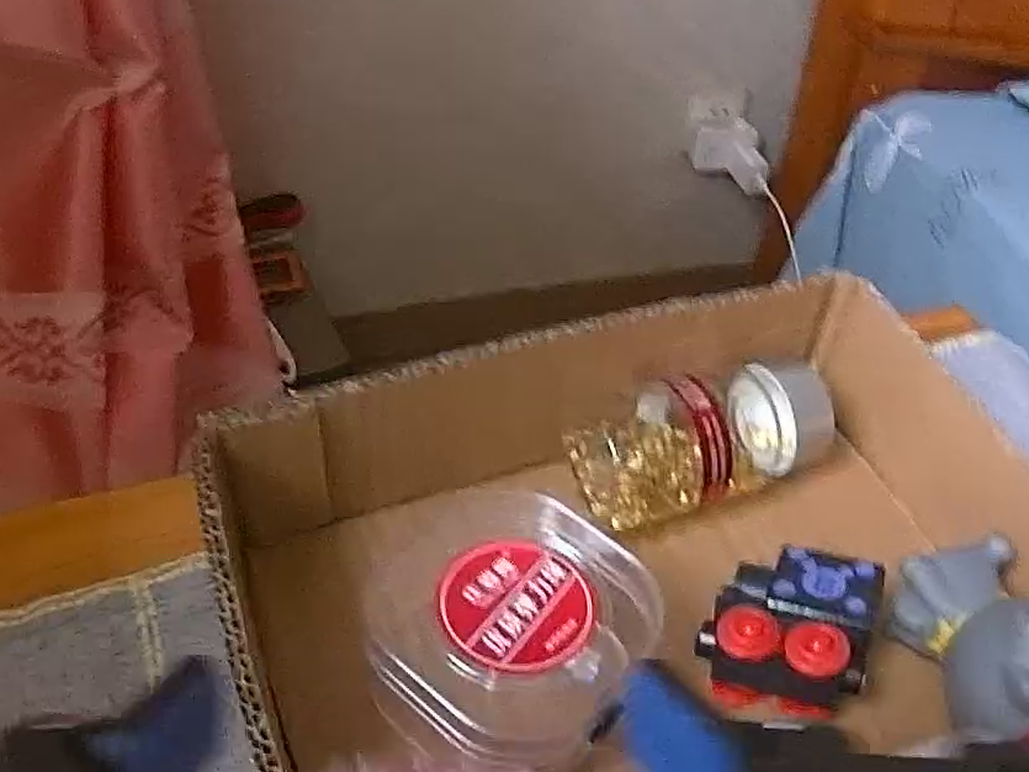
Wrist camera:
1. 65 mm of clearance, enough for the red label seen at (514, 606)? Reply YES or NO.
YES.
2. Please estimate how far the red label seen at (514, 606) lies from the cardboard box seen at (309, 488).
About 85 mm.
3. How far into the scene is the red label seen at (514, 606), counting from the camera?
About 246 mm.
